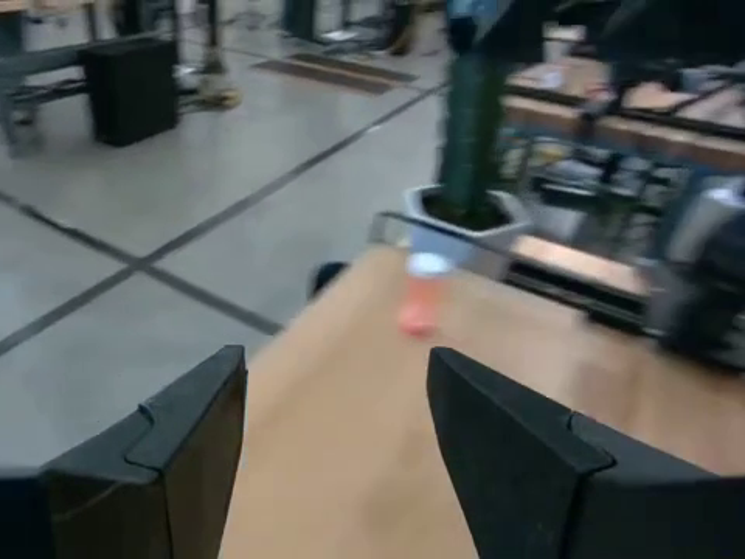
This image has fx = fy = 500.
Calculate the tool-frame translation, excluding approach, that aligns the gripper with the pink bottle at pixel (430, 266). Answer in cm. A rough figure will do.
8 to the right and 6 down

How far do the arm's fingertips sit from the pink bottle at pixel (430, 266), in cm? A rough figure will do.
28

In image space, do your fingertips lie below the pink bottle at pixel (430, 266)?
yes

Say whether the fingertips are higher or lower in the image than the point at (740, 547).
higher

